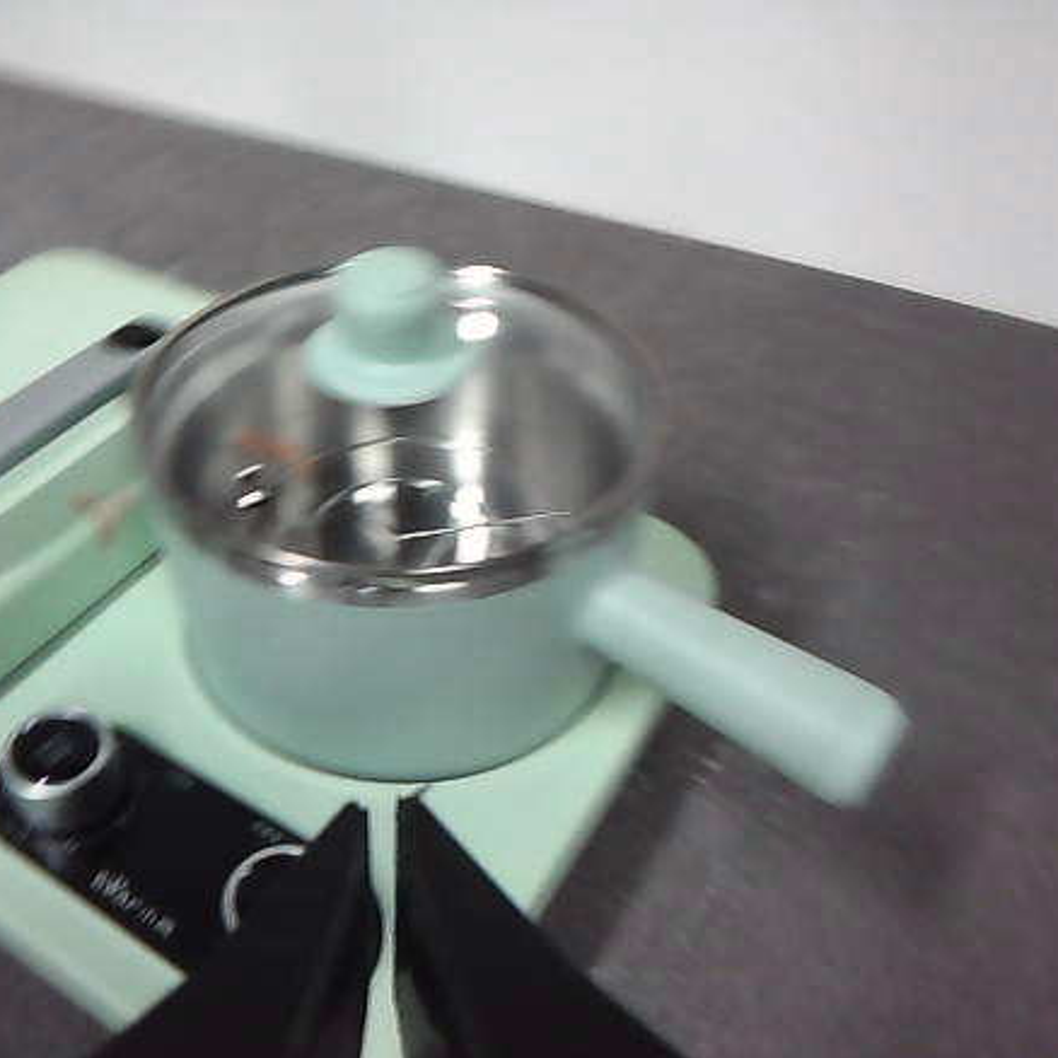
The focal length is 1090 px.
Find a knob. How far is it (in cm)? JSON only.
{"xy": [64, 779], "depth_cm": 31.3}
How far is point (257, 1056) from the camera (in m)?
0.07
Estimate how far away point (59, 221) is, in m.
0.72
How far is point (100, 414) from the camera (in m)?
0.40
